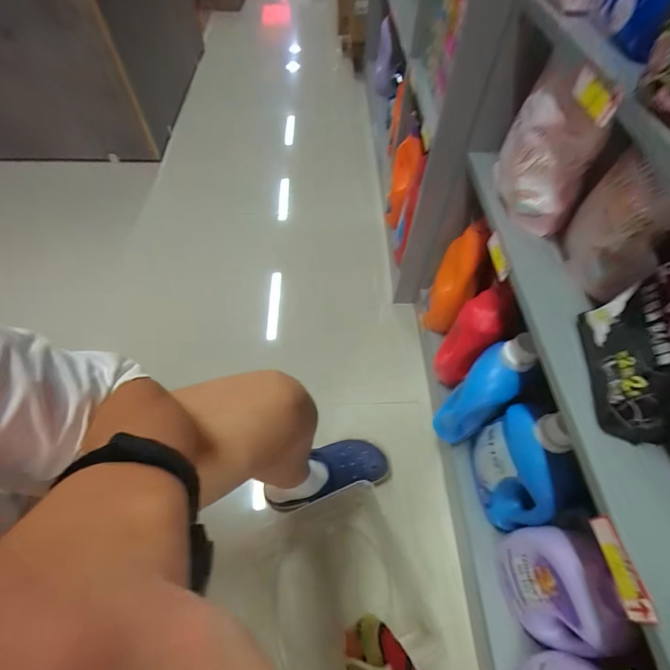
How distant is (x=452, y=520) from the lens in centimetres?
79.2

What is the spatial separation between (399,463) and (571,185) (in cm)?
66.9

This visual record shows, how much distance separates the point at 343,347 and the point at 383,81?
1.438m

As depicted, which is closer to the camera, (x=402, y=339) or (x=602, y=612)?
(x=602, y=612)

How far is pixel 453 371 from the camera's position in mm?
810

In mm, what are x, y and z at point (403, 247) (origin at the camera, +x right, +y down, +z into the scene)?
(204, -252, 1033)

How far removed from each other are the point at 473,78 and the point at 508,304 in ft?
1.398

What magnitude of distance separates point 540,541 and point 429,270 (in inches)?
28.81

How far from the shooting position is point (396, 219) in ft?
3.779

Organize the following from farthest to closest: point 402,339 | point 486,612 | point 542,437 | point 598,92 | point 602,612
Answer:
point 402,339
point 486,612
point 542,437
point 602,612
point 598,92

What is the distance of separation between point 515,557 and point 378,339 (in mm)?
712

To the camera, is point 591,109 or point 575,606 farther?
point 575,606

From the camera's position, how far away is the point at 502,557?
64.0 cm

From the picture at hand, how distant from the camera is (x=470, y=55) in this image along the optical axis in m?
0.647

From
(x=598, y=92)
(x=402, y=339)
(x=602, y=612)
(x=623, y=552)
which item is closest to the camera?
(x=623, y=552)

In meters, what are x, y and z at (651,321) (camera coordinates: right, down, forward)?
(0.331, -0.013, 0.366)

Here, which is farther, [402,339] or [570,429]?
[402,339]

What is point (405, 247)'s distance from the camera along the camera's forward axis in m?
1.014

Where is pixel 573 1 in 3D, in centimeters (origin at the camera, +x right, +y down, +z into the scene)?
(31.3, -43.4, 47.4)

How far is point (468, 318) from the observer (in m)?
0.752

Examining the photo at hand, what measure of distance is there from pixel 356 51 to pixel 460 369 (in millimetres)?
2300

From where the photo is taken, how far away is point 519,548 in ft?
1.956

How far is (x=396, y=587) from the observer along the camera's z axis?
29.47 inches
